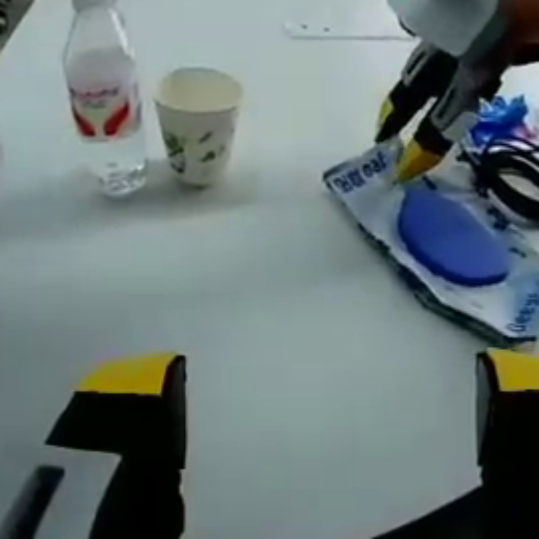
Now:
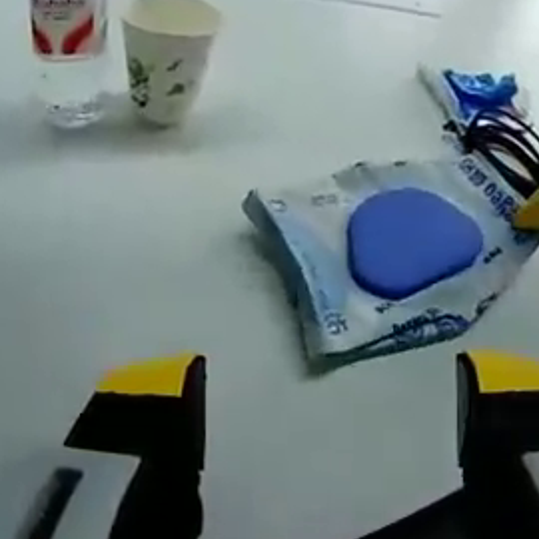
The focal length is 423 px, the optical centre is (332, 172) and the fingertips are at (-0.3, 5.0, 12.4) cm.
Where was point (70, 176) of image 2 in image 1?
[122, 239]
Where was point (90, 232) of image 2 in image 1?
[147, 288]
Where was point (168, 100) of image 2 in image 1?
[203, 165]
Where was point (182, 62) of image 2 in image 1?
[212, 133]
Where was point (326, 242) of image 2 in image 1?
[359, 273]
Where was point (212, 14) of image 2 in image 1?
[234, 87]
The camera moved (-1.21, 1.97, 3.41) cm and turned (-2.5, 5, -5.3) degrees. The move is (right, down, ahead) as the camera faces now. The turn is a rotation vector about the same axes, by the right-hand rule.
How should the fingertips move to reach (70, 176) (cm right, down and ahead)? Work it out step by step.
Match in image 1: (122, 239)
Lens distortion: too large to triangulate
Depth ≈ 23.9 cm
Right of the camera ≈ -17.2 cm
Down from the camera ≈ 0.3 cm
From the fingertips = (right, down, depth) - fingertips = (-17.2, 0.3, 23.9) - (-0.3, 5.0, 12.4) = (-16.9, -4.7, 11.5) cm
Between the fingers? no
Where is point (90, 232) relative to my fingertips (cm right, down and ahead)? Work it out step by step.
Match in image 1: (147, 288)
Lens distortion: too large to triangulate
Depth ≈ 21.7 cm
Right of the camera ≈ -14.2 cm
Down from the camera ≈ 3.5 cm
From the fingertips = (right, down, depth) - fingertips = (-14.2, 3.5, 21.7) - (-0.3, 5.0, 12.4) = (-13.9, -1.5, 9.3) cm
Between the fingers? no
